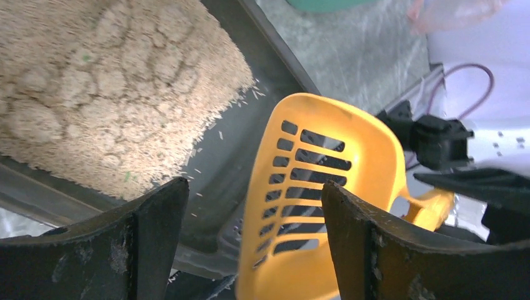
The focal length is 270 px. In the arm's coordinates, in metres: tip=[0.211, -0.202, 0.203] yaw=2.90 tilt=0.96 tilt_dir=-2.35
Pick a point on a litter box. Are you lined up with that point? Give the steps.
Litter box: at (209, 226)
Spot straight below the gripper: (253, 183)
Offset right in the image ≈ 0.061 m (as if seen from straight overhead; perspective puts the point's pixel left of the landing spot)
Offset up in the image ≈ -0.102 m
Image right, in the arm's axes = (cos(yaw), sin(yaw)) = (cos(2.90), sin(2.90)) = (-0.971, 0.239)
Image up, in the arm's axes = (-sin(yaw), cos(yaw)) = (-0.239, -0.971)
Move = offset right · image right + offset up · image up = 0.061 · (-0.971, 0.239) + (-0.102) · (-0.239, -0.971) = (-0.035, 0.114) m
Target = tip + move = (0.211, -0.202) + (-0.035, 0.114) = (0.176, -0.088) m
Length of the move = √((-0.035)² + 0.114²) = 0.119 m
Lined up (within 0.02 m)? 0.119 ≥ 0.02, so no
